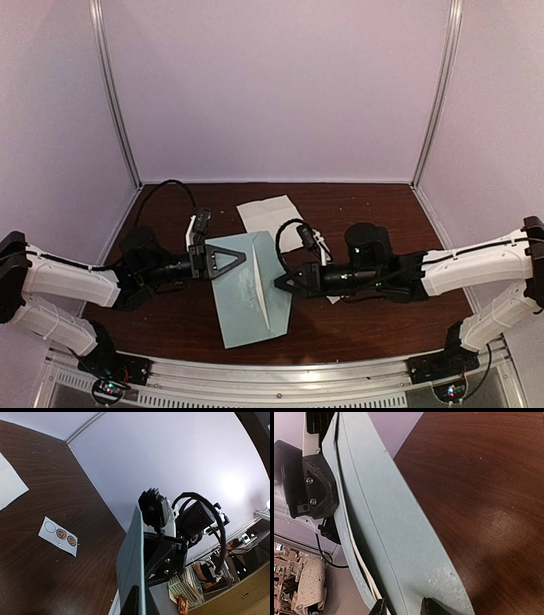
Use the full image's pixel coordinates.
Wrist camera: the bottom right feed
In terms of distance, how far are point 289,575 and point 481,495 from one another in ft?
13.986

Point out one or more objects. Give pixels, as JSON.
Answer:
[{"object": "letter", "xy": [365, 572]}]

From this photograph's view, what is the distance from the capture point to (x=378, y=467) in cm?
9.3

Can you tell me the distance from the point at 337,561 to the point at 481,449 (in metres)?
0.630

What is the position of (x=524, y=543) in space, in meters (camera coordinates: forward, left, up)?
(0.196, -0.155, -0.040)

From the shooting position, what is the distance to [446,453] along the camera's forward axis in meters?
0.389

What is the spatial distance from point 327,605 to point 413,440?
0.703 meters

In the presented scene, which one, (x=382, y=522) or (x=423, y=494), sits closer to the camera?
(x=382, y=522)

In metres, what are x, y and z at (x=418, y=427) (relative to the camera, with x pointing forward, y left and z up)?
(0.554, -0.036, 0.297)

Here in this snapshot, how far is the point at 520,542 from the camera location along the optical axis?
7.93 inches

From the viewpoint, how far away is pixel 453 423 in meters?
0.412

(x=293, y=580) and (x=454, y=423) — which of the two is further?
(x=293, y=580)

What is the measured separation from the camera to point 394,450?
2.094 ft

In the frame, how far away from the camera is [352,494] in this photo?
0.364ft

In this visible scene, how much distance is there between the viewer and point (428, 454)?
444 millimetres

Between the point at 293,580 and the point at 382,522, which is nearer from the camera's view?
the point at 382,522

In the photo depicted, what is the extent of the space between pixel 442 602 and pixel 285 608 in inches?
147.51

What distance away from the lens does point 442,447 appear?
1.353 ft
